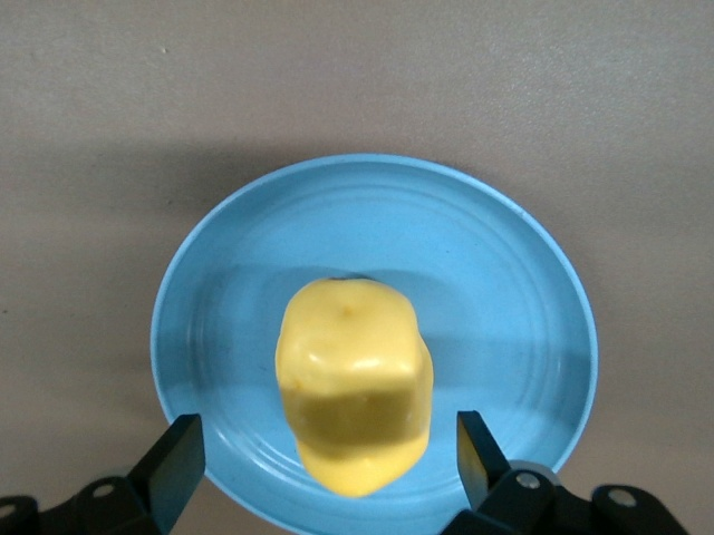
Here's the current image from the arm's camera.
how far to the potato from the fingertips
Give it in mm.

18 mm.

